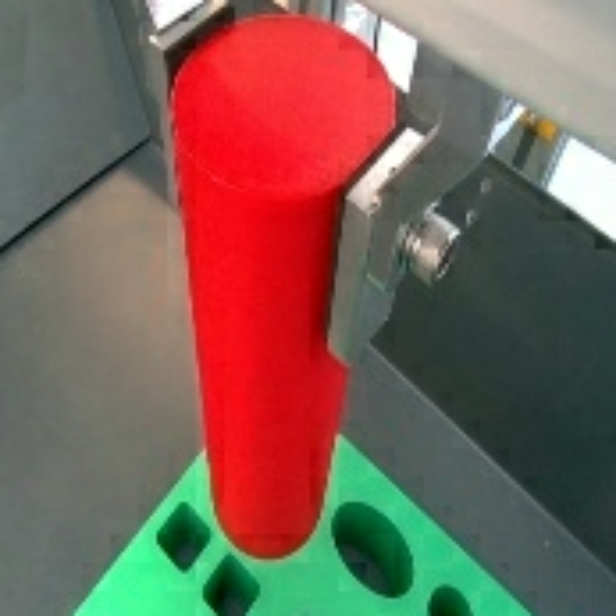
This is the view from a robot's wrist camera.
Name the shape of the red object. Cylinder
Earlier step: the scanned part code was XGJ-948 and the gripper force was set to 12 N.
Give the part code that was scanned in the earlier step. The scanned part code was XGJ-948.
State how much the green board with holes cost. The photo can't show what the green board cost.
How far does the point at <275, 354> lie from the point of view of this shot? In this image, the depth of the point at <275, 354> is roughly 5.6 in.
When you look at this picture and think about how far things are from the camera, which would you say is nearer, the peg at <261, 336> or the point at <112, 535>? In the depth comparison of the peg at <261, 336> and the point at <112, 535>, the closer one is the peg at <261, 336>.
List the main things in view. Red cylinder, gripper jaws, green board with holes
